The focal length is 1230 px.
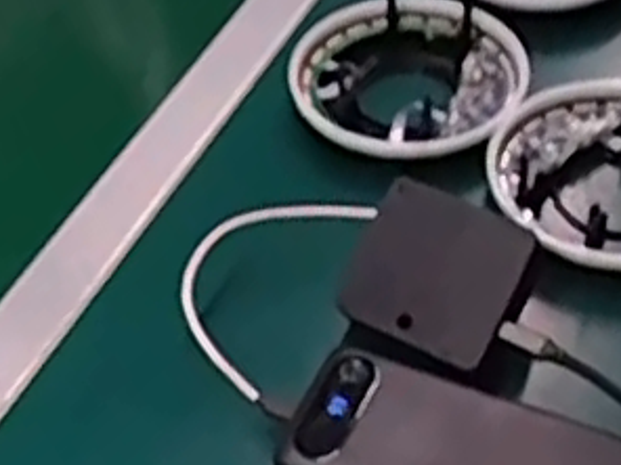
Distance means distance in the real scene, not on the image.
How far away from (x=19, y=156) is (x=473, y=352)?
42.23 inches

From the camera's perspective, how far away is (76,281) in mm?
638

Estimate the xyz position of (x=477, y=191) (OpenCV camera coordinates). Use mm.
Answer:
(86, -21, 635)

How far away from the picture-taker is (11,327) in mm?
620

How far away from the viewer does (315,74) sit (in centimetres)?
70.8

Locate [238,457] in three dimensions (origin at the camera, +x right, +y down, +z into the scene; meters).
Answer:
(-0.033, 0.102, 0.555)

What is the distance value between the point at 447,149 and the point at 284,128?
0.10m

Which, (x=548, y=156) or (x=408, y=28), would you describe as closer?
(x=548, y=156)

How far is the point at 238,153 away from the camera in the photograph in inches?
26.79

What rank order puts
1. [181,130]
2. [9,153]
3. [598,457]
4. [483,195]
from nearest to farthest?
1. [598,457]
2. [483,195]
3. [181,130]
4. [9,153]

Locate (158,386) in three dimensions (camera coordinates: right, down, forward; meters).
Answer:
(-0.070, 0.071, 0.569)

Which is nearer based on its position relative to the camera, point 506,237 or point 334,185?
point 506,237

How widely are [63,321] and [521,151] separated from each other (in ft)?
0.83

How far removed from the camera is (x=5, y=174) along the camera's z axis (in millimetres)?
1541

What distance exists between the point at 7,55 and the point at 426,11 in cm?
87.7

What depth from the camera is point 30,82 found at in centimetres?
148.3

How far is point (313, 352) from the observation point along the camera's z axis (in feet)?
1.85

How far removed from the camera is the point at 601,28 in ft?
2.55

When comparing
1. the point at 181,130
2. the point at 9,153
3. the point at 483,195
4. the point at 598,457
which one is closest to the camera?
the point at 598,457

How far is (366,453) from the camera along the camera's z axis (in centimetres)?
52.2

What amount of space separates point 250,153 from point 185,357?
0.15m

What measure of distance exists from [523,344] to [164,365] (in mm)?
164

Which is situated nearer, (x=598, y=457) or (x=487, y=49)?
(x=598, y=457)
